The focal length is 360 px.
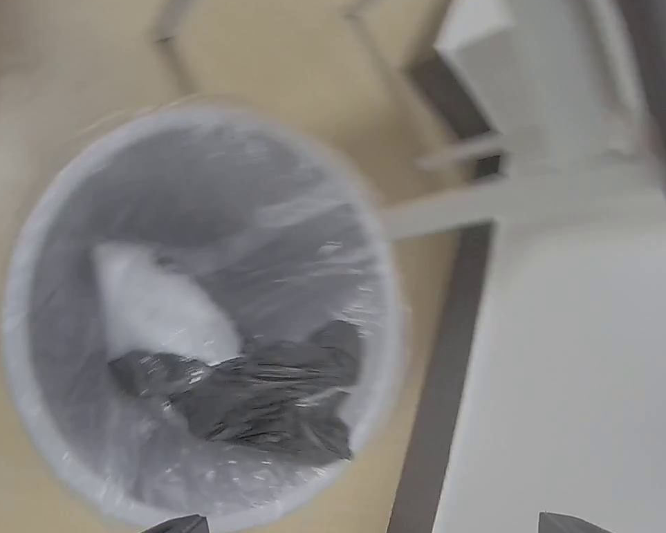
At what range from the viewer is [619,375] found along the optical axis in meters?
0.393

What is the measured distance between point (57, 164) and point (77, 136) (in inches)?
1.48

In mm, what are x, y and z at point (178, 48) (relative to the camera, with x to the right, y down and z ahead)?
(-197, -284, 425)

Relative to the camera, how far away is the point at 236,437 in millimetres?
209

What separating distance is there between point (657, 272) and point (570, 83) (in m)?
0.428

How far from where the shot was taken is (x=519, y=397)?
0.489 metres

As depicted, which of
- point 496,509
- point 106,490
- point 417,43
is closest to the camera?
point 106,490

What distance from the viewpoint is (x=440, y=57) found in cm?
65.1

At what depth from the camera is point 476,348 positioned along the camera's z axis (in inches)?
23.29

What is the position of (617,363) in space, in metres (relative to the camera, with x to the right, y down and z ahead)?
(0.404, 0.120, 0.403)

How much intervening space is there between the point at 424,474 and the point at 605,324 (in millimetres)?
389

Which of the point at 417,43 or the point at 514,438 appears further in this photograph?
the point at 417,43

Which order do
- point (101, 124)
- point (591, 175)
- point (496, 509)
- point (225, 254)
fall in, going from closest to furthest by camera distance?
point (591, 175) < point (225, 254) < point (101, 124) < point (496, 509)

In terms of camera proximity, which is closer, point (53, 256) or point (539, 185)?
point (53, 256)

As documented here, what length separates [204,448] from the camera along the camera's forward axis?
19.7 cm

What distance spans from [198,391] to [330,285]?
0.117 m

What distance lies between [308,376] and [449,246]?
0.612 meters

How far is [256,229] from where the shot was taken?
247mm

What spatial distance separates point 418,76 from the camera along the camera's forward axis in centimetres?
70.5

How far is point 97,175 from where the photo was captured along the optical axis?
15.4 centimetres

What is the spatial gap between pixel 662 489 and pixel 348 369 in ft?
1.463

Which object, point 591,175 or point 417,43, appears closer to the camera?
point 591,175

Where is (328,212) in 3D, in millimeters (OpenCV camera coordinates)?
(-3, -37, 247)
